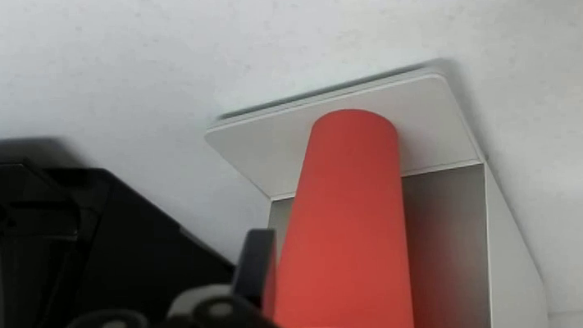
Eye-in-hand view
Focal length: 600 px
Tell me how far into the scene pixel (427, 244) sits, measured from the camera. No need to be exact.
About 41 cm.

Determine whether the black coffee machine at (4, 299) is positioned farther from the camera than pixel (185, 225).
No.

What distance is pixel (125, 83) from the camera at? No need to be exact.
About 45 cm.

depth from camera for pixel (539, 78)
No need to be exact.
About 38 cm.

Find the distance between pixel (1, 38) and the camera. No need to be exact.
About 43 cm.

How much distance separates the camera from pixel (342, 189)? No need to be exact.
About 36 cm.

